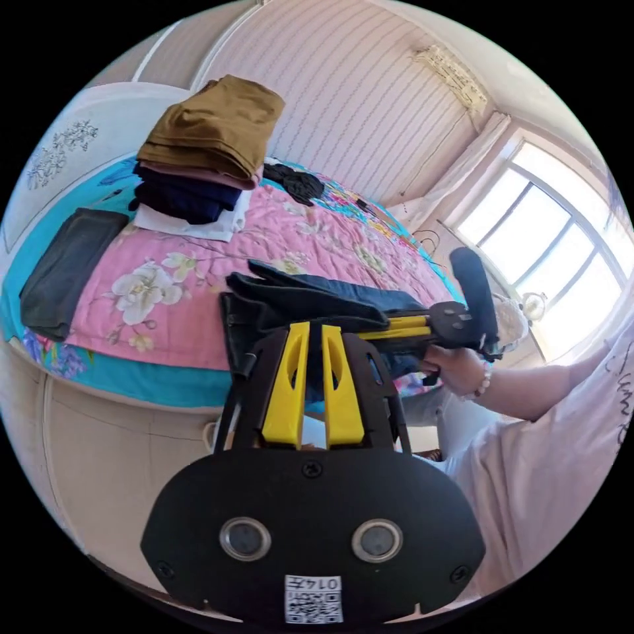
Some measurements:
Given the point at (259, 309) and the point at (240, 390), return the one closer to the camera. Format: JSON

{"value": "point at (240, 390)"}

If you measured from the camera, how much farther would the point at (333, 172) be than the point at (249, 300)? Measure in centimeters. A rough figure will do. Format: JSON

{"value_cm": 122}

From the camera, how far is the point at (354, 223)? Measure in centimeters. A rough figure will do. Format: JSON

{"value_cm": 81}

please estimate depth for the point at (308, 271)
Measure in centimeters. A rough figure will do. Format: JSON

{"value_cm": 43}

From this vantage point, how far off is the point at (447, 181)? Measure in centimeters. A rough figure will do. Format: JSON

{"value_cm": 137}

